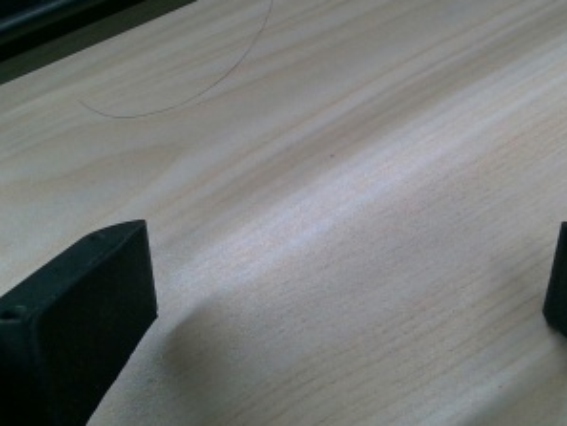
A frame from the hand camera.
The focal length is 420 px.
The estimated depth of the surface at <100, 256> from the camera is 0.076 meters.
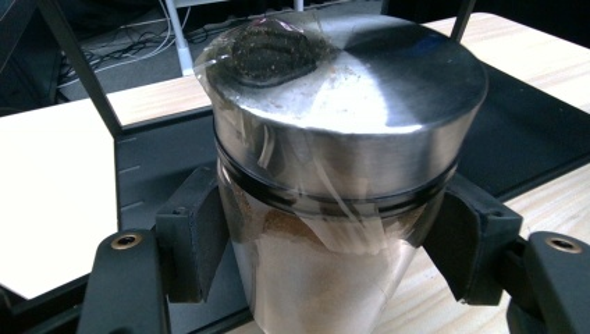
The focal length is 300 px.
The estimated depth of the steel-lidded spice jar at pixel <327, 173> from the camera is 0.054 meters.
